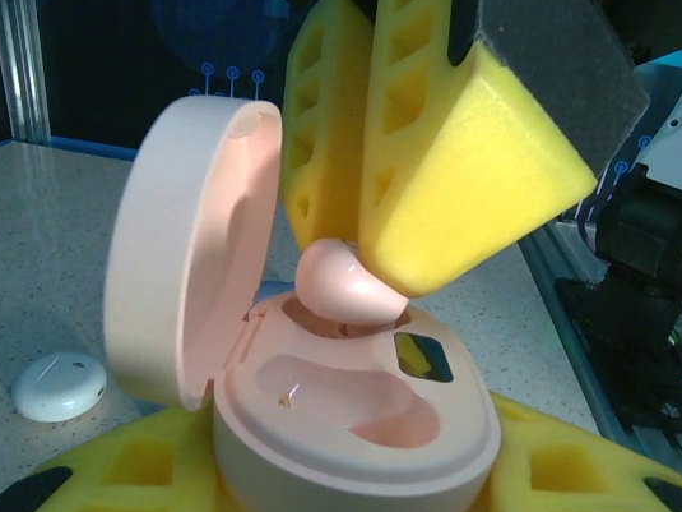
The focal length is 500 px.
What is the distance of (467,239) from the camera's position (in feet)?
0.270

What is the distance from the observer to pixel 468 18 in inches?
2.77

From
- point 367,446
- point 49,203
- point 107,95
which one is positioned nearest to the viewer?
point 367,446

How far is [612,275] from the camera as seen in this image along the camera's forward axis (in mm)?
414

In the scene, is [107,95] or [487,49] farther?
[107,95]

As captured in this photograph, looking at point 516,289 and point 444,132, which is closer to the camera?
point 444,132

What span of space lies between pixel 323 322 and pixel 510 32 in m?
0.055

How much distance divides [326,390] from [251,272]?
3.5 cm

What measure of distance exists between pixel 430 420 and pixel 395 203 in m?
0.032

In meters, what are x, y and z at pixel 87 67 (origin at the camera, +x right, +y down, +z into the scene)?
(-0.370, -0.275, 0.714)

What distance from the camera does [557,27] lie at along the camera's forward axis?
0.261 feet

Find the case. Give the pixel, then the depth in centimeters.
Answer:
[361, 444], 5.6 centimeters

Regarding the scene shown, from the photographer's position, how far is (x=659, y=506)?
0.056 metres

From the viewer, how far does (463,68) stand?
70mm

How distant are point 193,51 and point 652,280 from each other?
0.621 m

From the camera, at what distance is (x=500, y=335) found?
16.77 inches

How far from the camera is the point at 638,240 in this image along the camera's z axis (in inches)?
14.33

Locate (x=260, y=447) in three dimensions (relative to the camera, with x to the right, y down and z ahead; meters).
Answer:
(-0.009, 0.022, 0.057)
